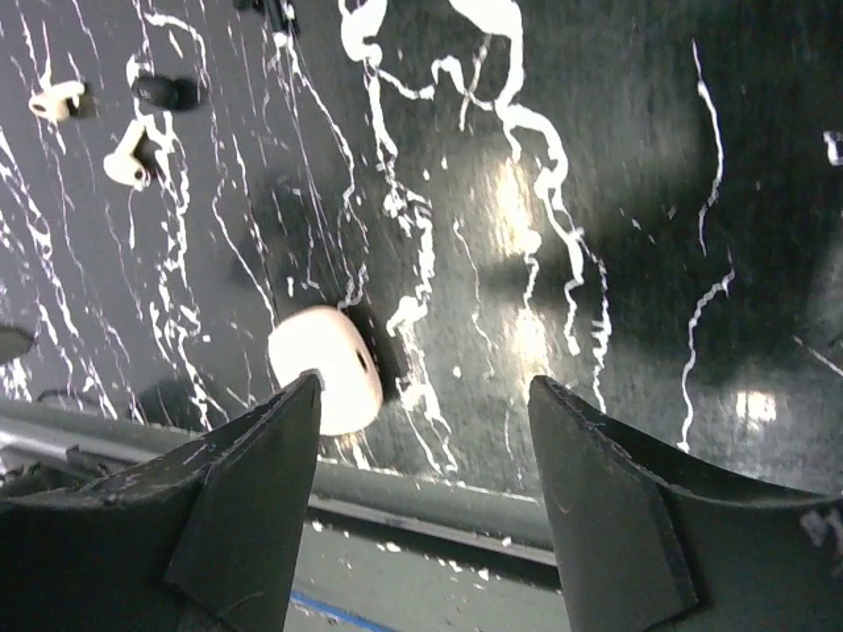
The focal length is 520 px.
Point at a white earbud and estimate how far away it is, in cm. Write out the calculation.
Pixel: (48, 104)
Opposite edges: (32, 111), (83, 94)
Size in pixels = sqrt((83 - 32)^2 + (111 - 94)^2) = 54 px
Real size: about 2.6 cm
Depth = focal length * real size / size in pixels = 520 * 2.6 / 54 = 25.0 cm
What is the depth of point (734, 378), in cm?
15.0
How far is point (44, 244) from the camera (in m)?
0.337
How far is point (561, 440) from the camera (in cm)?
11.1
